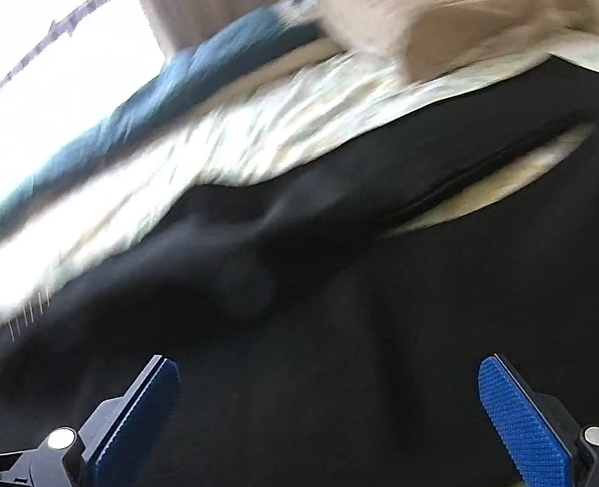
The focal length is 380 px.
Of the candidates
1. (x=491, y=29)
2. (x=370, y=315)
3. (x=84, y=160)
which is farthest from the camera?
(x=84, y=160)

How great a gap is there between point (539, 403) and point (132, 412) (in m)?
0.102

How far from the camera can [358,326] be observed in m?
0.210

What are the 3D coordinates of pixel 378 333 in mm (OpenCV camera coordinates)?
(44, 50, 201)

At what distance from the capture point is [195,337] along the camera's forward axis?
0.820 ft

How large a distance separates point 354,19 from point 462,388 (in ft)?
2.076

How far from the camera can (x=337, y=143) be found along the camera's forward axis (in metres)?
0.411

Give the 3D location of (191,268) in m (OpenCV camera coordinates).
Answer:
(-0.082, 0.018, 0.274)

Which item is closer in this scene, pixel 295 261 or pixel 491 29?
pixel 295 261

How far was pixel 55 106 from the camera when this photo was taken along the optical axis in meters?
1.586

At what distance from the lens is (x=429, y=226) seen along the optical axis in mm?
245

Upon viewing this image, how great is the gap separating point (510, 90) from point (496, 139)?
0.353 ft

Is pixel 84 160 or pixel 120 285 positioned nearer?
pixel 120 285

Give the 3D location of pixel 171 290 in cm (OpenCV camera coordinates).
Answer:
(-9.7, 3.5, 27.0)

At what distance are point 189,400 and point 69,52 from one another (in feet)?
6.321

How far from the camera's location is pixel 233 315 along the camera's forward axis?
24.9 centimetres

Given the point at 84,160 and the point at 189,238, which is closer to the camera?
the point at 189,238

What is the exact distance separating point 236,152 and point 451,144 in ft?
1.081

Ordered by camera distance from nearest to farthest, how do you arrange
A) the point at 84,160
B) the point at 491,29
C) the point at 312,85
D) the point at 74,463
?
the point at 74,463 < the point at 491,29 < the point at 312,85 < the point at 84,160

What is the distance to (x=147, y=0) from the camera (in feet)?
3.862

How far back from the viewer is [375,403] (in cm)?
17.1

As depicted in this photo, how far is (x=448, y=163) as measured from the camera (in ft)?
0.939

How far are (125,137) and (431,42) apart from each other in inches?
26.69
